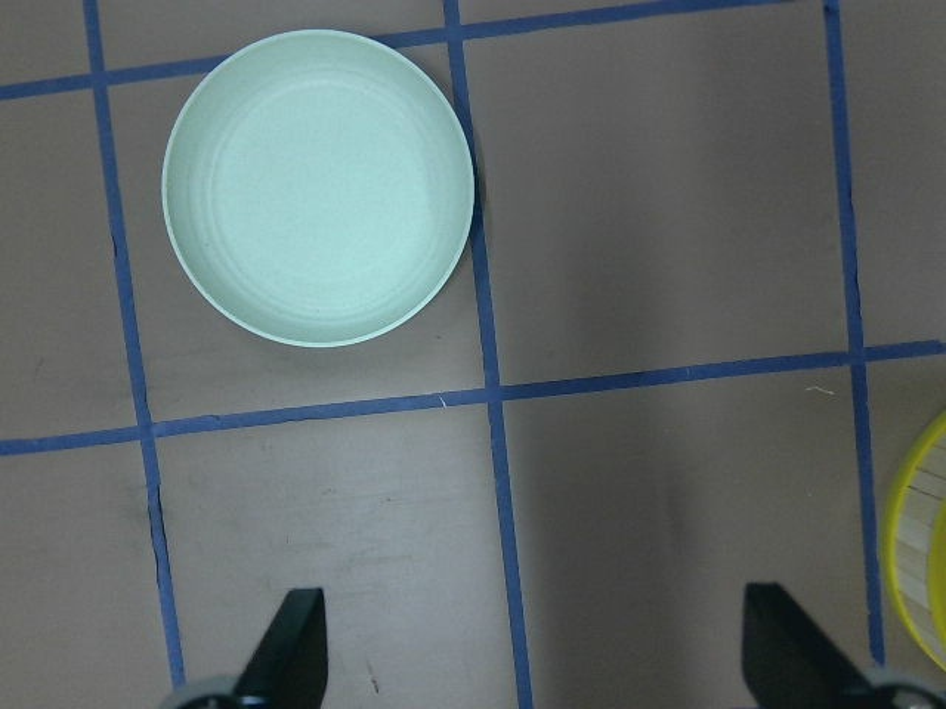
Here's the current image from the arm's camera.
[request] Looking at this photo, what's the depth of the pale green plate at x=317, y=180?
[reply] 45.4 centimetres
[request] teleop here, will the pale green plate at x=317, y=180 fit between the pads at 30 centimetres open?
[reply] Yes
